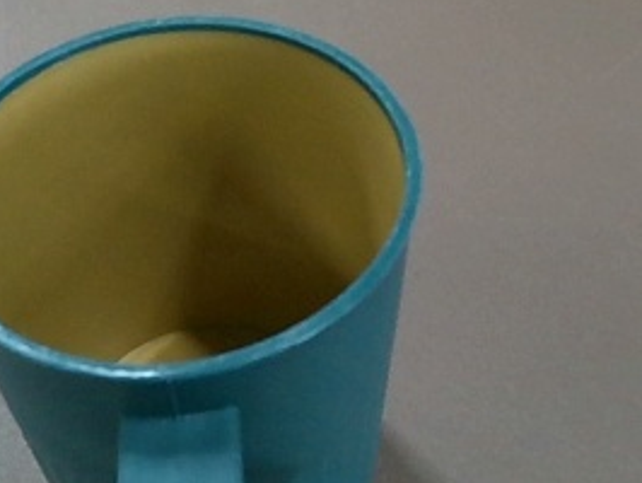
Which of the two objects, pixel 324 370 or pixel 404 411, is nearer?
pixel 324 370

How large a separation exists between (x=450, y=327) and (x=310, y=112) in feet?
0.305

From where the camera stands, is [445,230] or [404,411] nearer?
[404,411]

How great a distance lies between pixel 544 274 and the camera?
267 mm

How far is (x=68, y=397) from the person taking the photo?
5.26 inches

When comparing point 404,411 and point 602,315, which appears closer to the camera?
point 404,411

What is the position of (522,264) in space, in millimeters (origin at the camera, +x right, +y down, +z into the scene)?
(56, 7, 269)

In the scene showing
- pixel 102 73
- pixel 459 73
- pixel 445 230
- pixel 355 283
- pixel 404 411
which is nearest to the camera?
pixel 355 283

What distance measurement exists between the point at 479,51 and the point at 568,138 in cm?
5.1

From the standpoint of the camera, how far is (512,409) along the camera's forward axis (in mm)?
237

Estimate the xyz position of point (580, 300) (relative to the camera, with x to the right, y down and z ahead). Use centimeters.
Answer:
(7.0, 1.6, 26.0)

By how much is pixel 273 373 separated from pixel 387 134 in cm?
5.2

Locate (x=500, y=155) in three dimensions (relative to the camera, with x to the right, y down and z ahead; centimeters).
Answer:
(5.5, -2.7, 29.9)

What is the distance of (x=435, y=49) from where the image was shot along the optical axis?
0.336 meters

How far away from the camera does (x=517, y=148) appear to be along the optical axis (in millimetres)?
302

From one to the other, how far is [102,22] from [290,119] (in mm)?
187

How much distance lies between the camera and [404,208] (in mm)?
147

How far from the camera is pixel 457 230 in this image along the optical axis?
0.277m

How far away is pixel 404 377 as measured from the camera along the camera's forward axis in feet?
0.799

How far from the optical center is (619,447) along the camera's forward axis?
0.230 meters

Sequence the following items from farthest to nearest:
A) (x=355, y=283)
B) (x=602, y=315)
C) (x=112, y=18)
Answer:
(x=112, y=18), (x=602, y=315), (x=355, y=283)

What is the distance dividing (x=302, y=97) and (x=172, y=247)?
0.058 meters

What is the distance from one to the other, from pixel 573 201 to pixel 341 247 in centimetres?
10.8
